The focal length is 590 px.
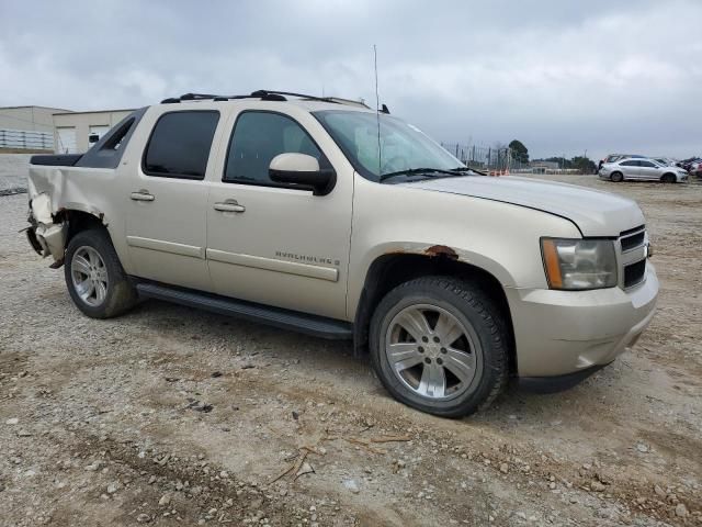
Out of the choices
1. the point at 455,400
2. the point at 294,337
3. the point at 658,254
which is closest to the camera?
the point at 455,400

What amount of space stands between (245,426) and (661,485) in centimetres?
213

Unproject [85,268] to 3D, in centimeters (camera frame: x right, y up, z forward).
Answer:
(-237, -4, 528)

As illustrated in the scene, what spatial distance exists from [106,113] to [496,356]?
1824 inches

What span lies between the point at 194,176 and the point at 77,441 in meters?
2.00

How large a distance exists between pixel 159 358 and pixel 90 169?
1807 millimetres

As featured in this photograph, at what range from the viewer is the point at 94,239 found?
16.7 ft

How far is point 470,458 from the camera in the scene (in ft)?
9.96

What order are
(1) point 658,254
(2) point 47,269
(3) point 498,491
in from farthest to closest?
(1) point 658,254, (2) point 47,269, (3) point 498,491

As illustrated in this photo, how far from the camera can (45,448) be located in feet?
10.1

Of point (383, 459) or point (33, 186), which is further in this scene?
point (33, 186)

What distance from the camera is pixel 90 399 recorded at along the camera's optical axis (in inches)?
144

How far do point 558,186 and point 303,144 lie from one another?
174cm

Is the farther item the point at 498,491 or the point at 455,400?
the point at 455,400

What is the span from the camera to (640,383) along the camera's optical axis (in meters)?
3.97

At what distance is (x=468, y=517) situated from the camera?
257 cm

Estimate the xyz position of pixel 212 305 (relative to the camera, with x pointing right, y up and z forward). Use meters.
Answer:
(-1.01, -0.31, 4.33)

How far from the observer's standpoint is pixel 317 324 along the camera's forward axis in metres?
3.84

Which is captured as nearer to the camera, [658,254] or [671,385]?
[671,385]

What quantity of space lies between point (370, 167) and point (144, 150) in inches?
80.7

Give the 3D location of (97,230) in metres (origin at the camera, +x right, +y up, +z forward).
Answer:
(-2.21, 0.29, 5.17)

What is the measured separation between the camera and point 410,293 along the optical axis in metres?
3.42

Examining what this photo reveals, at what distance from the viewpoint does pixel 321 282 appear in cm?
374
